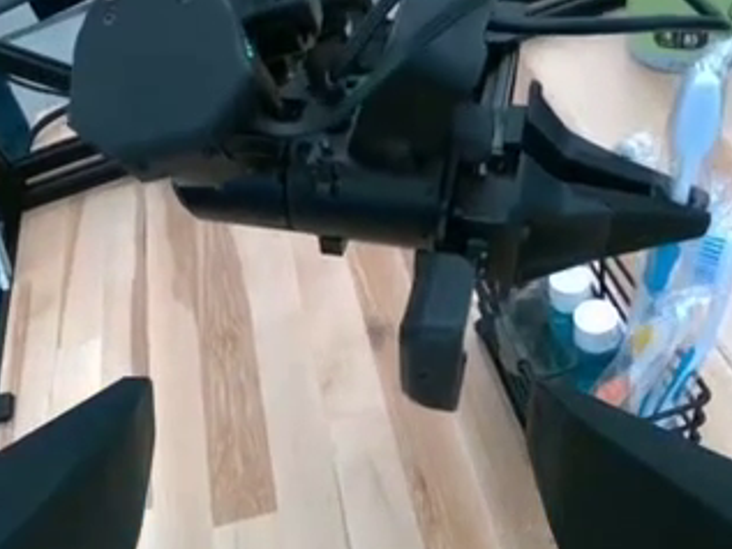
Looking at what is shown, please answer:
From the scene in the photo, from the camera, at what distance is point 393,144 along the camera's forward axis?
0.278 metres

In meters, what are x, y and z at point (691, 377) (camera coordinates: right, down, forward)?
(0.153, 0.049, 0.378)

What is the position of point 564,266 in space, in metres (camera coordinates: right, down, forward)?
(0.077, -0.003, 0.310)

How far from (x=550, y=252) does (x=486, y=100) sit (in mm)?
69

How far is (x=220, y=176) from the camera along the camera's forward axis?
262 mm

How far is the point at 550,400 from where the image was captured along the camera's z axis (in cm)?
10.4

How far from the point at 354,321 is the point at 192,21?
0.369m

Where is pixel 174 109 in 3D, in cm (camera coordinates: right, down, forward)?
(-5.9, -5.1, 22.4)

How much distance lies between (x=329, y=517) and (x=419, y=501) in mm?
58

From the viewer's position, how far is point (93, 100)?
0.230 meters

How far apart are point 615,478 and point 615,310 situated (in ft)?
1.163

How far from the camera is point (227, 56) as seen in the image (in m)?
0.226

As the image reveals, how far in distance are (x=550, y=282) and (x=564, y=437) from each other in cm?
34.8

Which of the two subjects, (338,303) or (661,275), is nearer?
(661,275)

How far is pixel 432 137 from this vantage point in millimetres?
272

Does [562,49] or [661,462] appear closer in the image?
[661,462]

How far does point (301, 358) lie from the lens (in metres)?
0.566

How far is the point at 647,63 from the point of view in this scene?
2.240ft

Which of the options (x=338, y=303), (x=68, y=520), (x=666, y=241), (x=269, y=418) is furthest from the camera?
(x=338, y=303)

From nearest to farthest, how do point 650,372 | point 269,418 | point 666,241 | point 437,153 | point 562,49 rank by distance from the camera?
point 437,153 → point 666,241 → point 650,372 → point 269,418 → point 562,49

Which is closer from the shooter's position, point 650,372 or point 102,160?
point 650,372

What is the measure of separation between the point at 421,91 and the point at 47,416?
1.510 feet

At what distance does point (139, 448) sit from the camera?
0.312 ft
